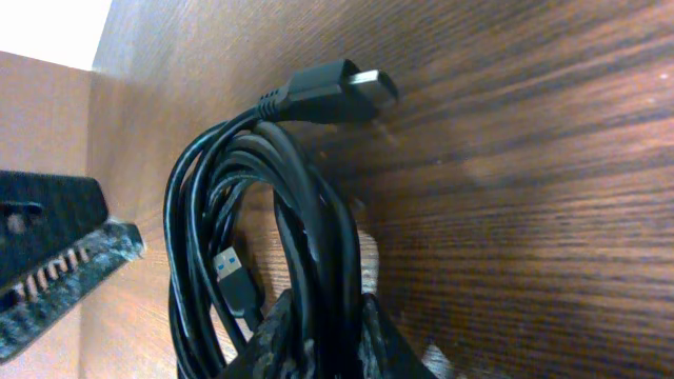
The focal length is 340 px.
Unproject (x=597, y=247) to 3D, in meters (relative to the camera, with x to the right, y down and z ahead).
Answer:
(0.053, 0.012, 0.068)

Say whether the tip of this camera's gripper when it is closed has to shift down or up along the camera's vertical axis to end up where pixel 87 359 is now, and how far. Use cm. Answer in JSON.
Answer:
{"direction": "down", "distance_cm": 28.1}

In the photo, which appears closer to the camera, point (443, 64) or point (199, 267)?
point (443, 64)

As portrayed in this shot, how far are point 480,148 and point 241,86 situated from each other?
5.75 inches

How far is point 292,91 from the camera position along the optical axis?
110 mm

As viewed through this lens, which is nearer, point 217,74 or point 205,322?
point 205,322

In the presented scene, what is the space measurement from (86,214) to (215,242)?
70 mm

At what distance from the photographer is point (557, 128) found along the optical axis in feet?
0.243

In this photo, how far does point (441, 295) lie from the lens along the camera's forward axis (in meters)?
0.093

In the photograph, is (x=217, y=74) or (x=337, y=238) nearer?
(x=337, y=238)

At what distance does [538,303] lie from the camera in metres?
0.075

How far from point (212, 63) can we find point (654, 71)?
0.226 meters

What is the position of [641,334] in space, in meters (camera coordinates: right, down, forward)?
(0.057, 0.027, 0.062)

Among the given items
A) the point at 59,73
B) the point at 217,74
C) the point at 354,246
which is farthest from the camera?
the point at 59,73

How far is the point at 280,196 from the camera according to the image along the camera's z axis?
11.1 cm

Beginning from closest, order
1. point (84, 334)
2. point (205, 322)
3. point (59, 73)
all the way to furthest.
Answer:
point (205, 322)
point (84, 334)
point (59, 73)

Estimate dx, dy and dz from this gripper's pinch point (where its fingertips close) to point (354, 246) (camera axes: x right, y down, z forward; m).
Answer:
(0.006, -0.018, 0.001)

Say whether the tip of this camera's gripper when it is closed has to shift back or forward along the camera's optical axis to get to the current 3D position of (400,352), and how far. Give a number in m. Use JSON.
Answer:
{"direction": "back", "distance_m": 0.033}

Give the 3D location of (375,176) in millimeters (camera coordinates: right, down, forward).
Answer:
(14, -4, 113)

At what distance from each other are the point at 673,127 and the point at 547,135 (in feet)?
0.066

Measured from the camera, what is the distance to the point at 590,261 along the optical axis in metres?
0.069

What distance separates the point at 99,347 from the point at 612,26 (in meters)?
0.681

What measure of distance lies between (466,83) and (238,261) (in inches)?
4.99

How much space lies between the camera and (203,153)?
0.150m

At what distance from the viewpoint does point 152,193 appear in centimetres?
32.8

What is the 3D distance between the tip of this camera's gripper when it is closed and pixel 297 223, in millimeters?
28

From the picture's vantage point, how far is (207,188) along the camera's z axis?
15.7cm
